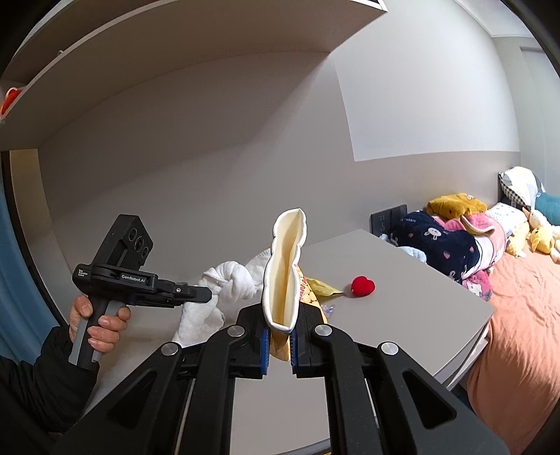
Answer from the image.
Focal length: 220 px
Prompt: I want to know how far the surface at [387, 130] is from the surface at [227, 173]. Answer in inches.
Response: 20.9

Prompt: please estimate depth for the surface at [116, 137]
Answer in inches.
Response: 15.7

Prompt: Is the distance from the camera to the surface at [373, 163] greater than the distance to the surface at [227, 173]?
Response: yes

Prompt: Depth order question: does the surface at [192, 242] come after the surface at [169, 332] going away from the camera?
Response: yes

